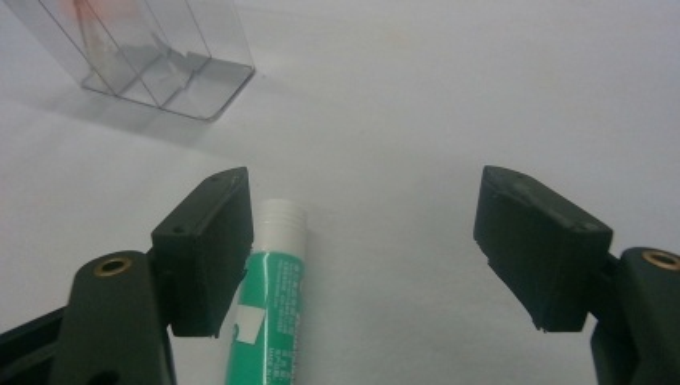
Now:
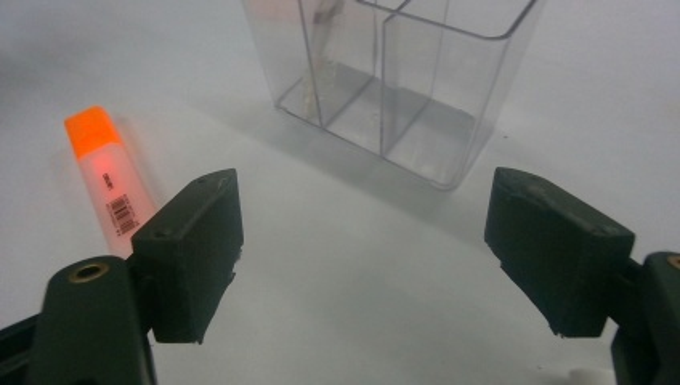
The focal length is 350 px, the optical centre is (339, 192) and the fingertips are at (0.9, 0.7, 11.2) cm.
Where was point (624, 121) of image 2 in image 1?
[360, 50]
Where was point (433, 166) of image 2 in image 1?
[205, 107]
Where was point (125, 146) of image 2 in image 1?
out of view
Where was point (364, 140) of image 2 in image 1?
[149, 98]
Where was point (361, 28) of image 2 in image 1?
out of view
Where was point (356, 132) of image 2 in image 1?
[145, 94]
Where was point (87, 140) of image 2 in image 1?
out of view
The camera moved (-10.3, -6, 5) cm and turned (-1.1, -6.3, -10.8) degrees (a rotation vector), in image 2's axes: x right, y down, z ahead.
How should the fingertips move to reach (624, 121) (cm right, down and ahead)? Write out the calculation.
Same point in image 1: (360, 50)
Lens distortion: small
Without the rotation = (360, 50) rotated by (1.1, 6.3, 10.8) degrees = (427, 50)
Shift in x = 427 - 624 = -197 px
Pixels from centre = 427 - 339 = 88 px
Depth = (focal length · move right - pixels from centre · move ahead) / shift = (350 · (-10.3) - 88 · 5) / (-197) = (-3605 - 440) / (-197) = -4045 / (-197) = 20.5 cm
Right of the camera ≈ 16.9 cm
Down from the camera ≈ -4.2 cm
From the fingertips = (right, down, depth) - fingertips = (16.9, -4.2, 20.5) - (0.9, 0.7, 11.2) = (16.0, -4.9, 9.3) cm
Between the fingers? no
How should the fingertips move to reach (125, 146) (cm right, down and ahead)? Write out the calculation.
Same point in image 1: out of view, so can't triangulate
Estimated depth ≈ 21.6 cm
Right of the camera = (x - centre x) · depth / focal length = (125 - 339) · 21.6 / 350 = -13.2 cm
Down from the camera = (y - centre y) · depth / focal length = (146 - 192) · 21.6 / 350 = -2.8 cm
From the fingertips = (right, down, depth) - fingertips = (-13.2, -2.8, 21.6) - (0.9, 0.7, 11.2) = (-14.1, -3.5, 10.4) cm
Between the fingers? no
